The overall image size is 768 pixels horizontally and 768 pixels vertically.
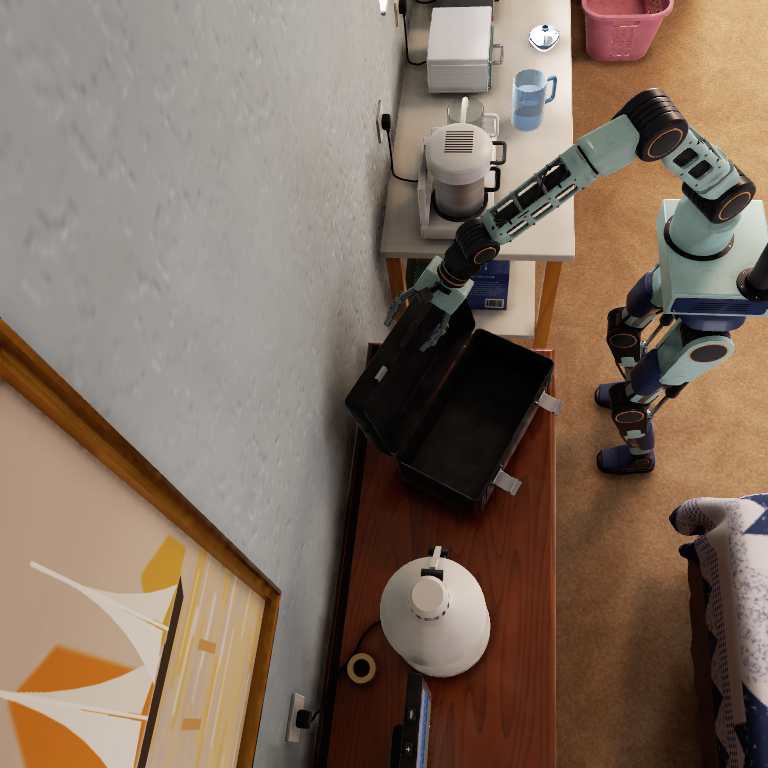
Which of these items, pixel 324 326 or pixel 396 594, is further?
pixel 324 326

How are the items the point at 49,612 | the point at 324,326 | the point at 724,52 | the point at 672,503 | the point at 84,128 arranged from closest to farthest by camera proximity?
the point at 49,612 → the point at 84,128 → the point at 324,326 → the point at 672,503 → the point at 724,52

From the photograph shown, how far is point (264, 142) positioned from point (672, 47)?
3.09 m

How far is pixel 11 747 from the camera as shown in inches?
19.93

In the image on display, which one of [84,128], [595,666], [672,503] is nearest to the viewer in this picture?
[84,128]

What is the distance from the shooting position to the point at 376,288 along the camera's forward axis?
7.101 feet

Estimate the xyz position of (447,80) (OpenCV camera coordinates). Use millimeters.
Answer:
(201, -959, 2319)

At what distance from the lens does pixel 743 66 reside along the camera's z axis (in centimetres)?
334.1

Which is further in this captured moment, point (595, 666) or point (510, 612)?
point (595, 666)

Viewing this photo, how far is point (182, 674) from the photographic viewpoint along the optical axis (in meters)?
0.80

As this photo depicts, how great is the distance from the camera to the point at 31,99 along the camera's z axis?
529 mm

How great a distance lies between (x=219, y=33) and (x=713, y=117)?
2.96 m

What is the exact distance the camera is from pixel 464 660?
60.08 inches

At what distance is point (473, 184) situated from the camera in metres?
1.95

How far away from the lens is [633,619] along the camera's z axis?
2.29 meters

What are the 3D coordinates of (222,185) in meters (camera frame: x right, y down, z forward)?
(-0.200, -0.245, 0.907)

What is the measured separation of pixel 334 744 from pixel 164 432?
3.326 feet

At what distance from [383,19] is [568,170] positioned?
1094 mm

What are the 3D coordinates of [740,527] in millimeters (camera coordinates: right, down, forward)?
(889, 358, 1830)

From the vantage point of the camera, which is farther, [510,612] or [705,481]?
[705,481]

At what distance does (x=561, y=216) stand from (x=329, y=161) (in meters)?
0.87

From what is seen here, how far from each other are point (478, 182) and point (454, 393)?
0.58 metres

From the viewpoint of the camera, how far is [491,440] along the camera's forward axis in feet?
5.84
